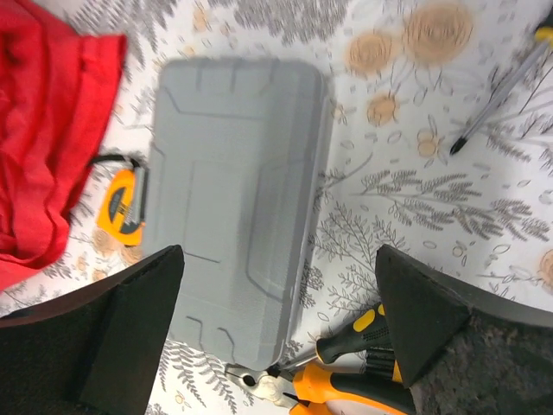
**At what distance from the camera does the point at column 271, row 278 appear (inches)? Reply in plain English.**
The depth is 8.1 in.

**Please tell me the depth of the black-and-yellow-handled screwdriver at column 359, row 333 as seen from the camera. [inches] Reply in plain English.**
Depth: 8.5 in.

**What is the distance between the camera and the point at column 135, row 287 (inches)? Reply in plain English.**
The point at column 135, row 287 sits about 4.0 in away.

